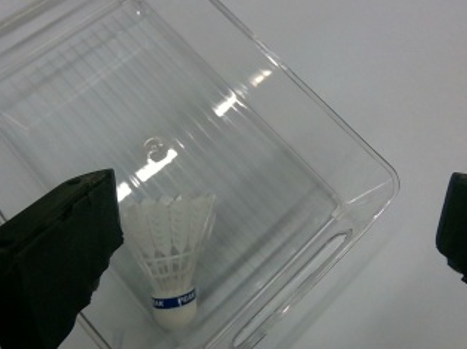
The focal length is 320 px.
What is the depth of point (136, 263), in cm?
21.9
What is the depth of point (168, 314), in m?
0.199
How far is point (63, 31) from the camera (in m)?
0.260
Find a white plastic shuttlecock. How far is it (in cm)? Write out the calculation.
Pixel: (168, 223)
Endpoints: (168, 198), (168, 328)
Apparent size = 328 - 198 = 130 px
True size ≈ 8.4 cm
Depth = focal length × true size / apparent size = 320 × 8.4 / 130 = 20.7 cm
